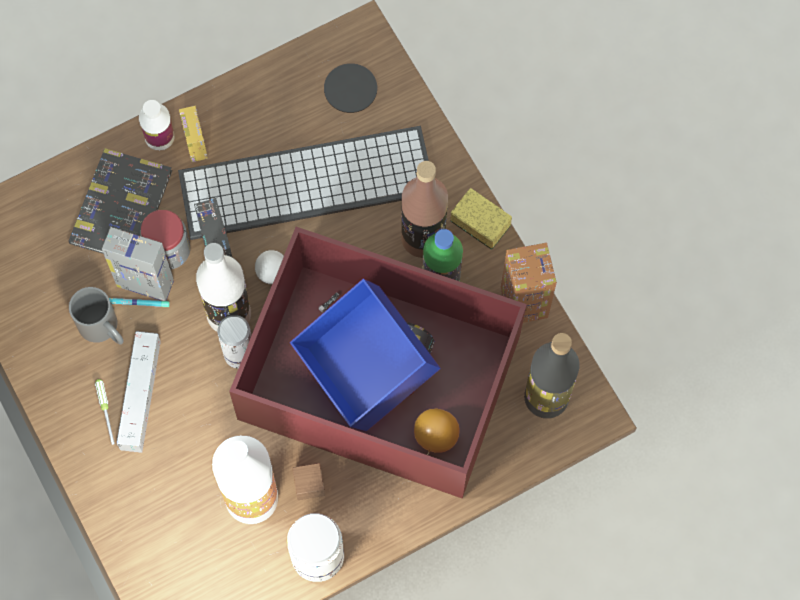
please estimate depth for the mug located at (94, 315)
(A) 3.24 m
(B) 0.38 m
(C) 1.59 m
(D) 0.78 m
(A) 3.24 m
Range to the surface at (64, 143)?
(A) 4.18 m
(B) 2.89 m
(A) 4.18 m
How far into the scene is the jar located at (316, 547), counting from the camera?
(A) 1.98 m
(B) 4.46 m
(C) 2.97 m
(C) 2.97 m
At what distance from the camera does the ball located at (268, 265) appear?
(A) 1.86 m
(B) 3.22 m
(B) 3.22 m
Is the bin located at (364, 355) at less than 7 m from the camera?
(A) Yes
(B) No
(A) Yes
What's the spatial distance between the jar located at (316, 547) and the mug located at (94, 315)?
(A) 0.19 m
(B) 0.40 m
(C) 0.60 m
(D) 0.27 m
(C) 0.60 m
